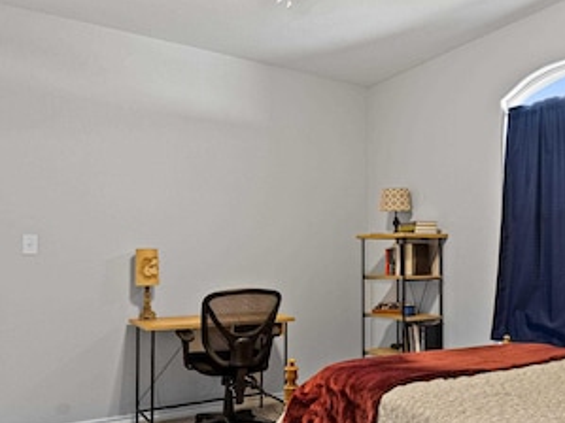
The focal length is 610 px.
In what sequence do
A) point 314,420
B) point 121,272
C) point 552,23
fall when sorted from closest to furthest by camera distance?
1. point 314,420
2. point 552,23
3. point 121,272

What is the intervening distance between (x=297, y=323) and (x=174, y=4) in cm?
246

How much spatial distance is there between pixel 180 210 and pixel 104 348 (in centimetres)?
107

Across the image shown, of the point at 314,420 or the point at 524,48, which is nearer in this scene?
the point at 314,420

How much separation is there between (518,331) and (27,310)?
305 cm

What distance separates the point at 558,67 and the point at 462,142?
34.5 inches

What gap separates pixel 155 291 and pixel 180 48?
1731mm

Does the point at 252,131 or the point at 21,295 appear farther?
the point at 252,131

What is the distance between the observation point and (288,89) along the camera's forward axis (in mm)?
4971

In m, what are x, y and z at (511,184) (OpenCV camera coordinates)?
(1.45, -0.17, 3.73)

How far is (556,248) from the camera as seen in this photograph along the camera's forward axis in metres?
3.36

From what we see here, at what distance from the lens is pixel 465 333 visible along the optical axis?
4058mm

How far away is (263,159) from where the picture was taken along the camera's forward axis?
4829mm

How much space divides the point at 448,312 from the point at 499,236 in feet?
2.39

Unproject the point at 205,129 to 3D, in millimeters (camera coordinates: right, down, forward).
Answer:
(-540, -587, 4624)

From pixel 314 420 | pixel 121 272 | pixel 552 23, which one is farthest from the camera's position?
pixel 121 272

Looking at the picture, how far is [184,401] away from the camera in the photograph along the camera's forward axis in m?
4.45

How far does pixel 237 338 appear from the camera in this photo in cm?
367

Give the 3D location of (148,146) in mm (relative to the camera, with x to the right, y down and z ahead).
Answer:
(-899, -436, 4416)

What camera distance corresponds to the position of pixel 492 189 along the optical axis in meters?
3.91

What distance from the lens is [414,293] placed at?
4.54 m

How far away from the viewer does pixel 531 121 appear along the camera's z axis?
11.8ft

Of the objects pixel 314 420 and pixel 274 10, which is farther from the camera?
pixel 274 10
